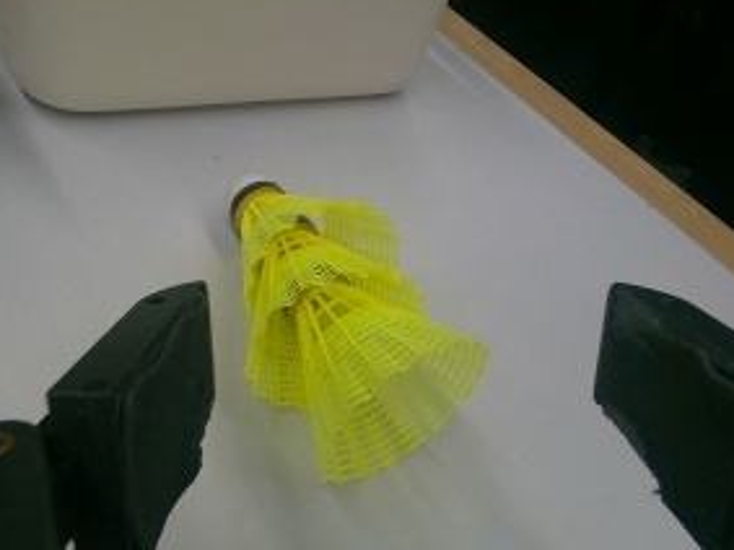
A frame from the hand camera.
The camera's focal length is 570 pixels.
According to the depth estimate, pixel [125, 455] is 6 cm from the camera.
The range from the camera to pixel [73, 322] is 20 cm.
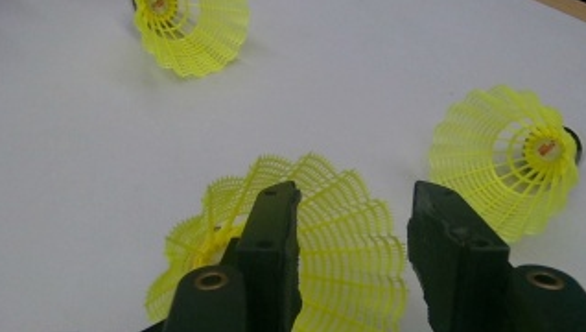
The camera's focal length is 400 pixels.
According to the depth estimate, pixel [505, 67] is 27 cm from the camera.
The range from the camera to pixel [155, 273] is 16 cm.
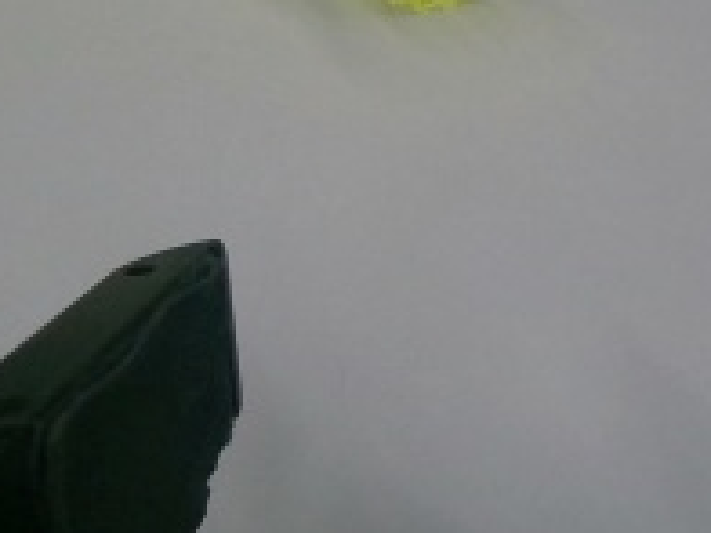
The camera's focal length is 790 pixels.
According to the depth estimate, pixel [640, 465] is 15 cm from the camera.
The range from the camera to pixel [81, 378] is 7 cm.
